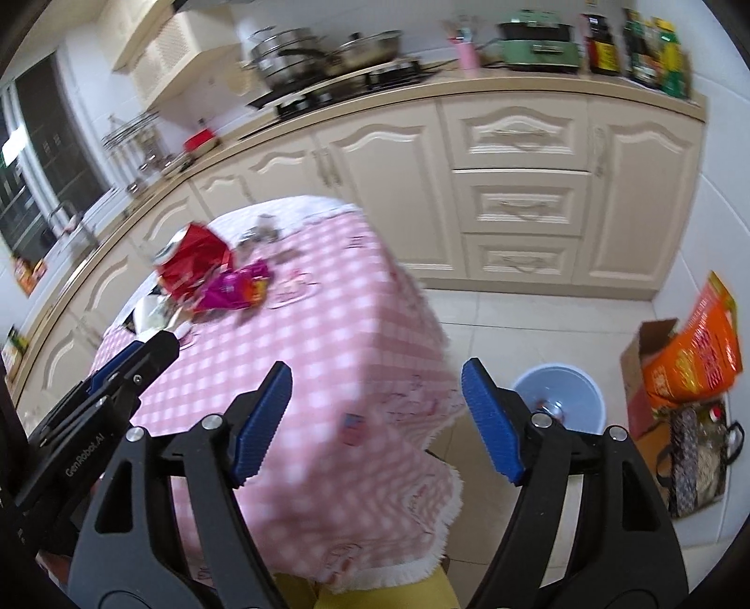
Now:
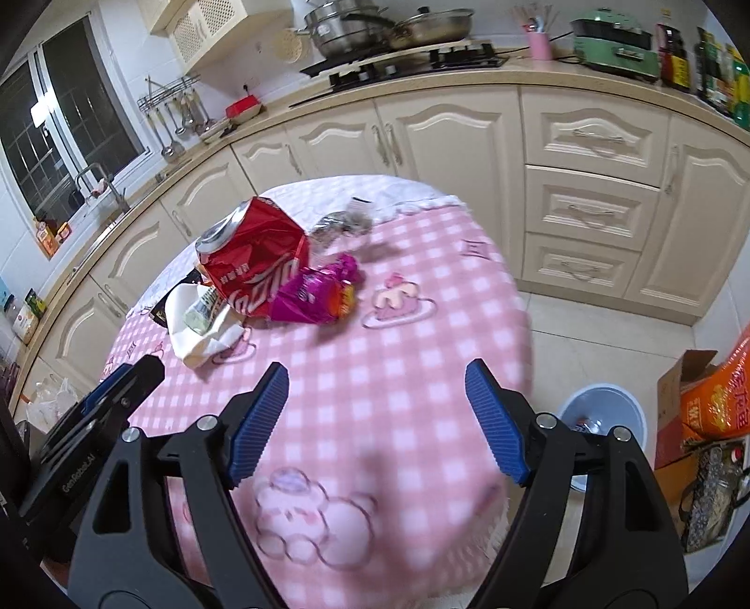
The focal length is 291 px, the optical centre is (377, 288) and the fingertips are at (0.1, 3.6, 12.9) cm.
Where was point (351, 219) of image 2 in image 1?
[262, 231]
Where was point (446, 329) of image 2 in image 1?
[324, 301]
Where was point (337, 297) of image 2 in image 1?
[249, 289]
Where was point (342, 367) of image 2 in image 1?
[252, 338]
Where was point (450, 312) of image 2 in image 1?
[329, 289]
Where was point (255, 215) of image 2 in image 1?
[193, 234]
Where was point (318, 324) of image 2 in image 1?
[239, 310]
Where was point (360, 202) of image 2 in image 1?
[268, 217]
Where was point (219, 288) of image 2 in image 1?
[172, 293]
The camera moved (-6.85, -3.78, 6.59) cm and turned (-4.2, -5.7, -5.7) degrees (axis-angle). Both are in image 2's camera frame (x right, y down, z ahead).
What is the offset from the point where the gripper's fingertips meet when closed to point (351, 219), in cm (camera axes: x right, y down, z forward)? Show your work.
In image 1: (262, 231)
Lens distortion: too large to triangulate
Depth ~ 24.1 cm
Right of the camera ~ -2.2 cm
Down from the camera ~ -5.9 cm
From the fingertips = (right, down, depth) - fingertips = (-2.2, -5.9, 24.1) - (0.1, 3.6, 12.9) = (-2.3, -9.5, 11.2) cm
If I closed now, would that point be between the fingertips? no
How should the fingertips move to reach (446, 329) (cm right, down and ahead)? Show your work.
In image 1: (324, 301)
Lens distortion: small
Without the rotation = (324, 301) rotated by (4.2, 5.7, 5.7) degrees = (353, 276)
Shift in x = 353 - 446 = -93 px
Pixels from centre = 353 - 377 = -24 px
Depth = (focal length * move right - pixels from centre * move ahead) / shift = (291 * (-6.85) - (-24) * 6.59) / (-93) = (-1993.35 - (-158.16)) / (-93) = -1835.19 / (-93) = 19.7 cm
Right of the camera ~ 4.8 cm
Down from the camera ~ 2.9 cm
From the fingertips = (right, down, depth) - fingertips = (4.8, 2.9, 19.7) - (0.1, 3.6, 12.9) = (4.7, -0.7, 6.8) cm
If I closed now, would that point be between the fingertips? no
